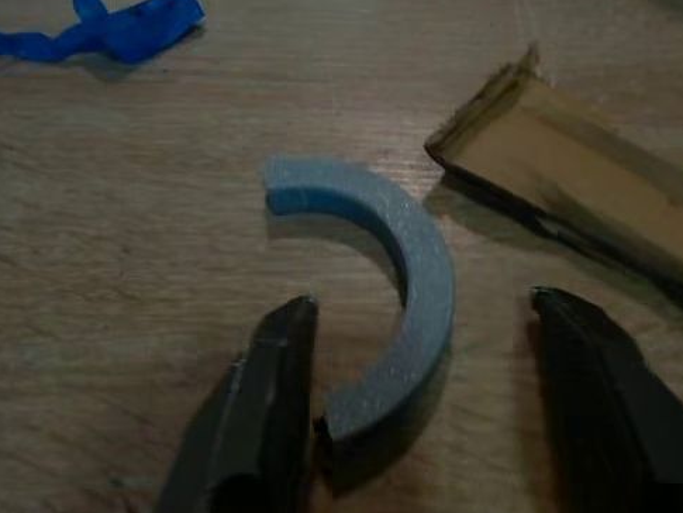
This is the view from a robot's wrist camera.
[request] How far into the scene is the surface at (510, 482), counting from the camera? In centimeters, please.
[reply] 9.7 centimeters
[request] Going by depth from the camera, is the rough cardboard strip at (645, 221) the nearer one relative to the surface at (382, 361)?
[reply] No
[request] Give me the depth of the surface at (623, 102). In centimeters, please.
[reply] 14.9 centimeters
